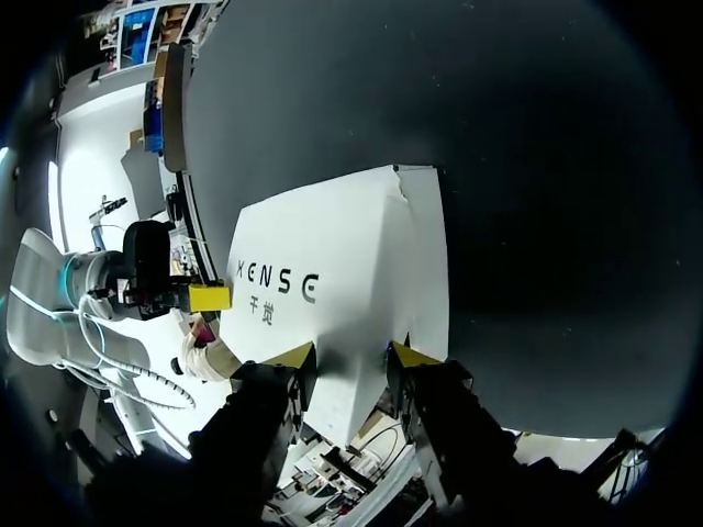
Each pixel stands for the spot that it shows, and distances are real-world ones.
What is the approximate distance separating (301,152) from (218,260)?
1.647 ft

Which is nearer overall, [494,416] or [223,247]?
[494,416]

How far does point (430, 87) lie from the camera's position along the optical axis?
9.9cm

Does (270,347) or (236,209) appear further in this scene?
(236,209)

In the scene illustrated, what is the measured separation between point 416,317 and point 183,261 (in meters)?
1.746

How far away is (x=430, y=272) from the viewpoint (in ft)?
0.370

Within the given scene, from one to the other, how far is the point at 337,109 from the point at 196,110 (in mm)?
548

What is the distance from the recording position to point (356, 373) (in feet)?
0.315

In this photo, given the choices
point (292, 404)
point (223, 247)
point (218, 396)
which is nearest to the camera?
point (292, 404)

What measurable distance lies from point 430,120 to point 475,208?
5.6 cm

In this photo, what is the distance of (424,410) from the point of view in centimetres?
5.8

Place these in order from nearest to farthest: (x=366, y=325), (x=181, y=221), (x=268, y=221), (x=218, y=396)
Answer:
(x=366, y=325)
(x=268, y=221)
(x=181, y=221)
(x=218, y=396)

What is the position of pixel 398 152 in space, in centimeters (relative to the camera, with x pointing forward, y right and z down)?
(13.0, 2.7, -7.0)

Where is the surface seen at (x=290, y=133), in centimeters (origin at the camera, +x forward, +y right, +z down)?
(19.0, -6.1, -12.5)

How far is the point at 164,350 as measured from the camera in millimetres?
2336

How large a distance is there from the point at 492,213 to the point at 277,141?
0.687ft

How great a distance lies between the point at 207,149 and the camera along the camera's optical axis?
0.378 meters

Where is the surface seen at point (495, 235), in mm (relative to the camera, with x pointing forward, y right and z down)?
(108, 77, -16)

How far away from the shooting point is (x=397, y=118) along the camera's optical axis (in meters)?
0.121

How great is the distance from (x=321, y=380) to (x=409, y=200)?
99mm

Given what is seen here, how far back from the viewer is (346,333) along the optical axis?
100mm

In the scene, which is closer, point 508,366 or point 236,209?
point 508,366

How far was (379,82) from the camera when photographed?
0.382 feet
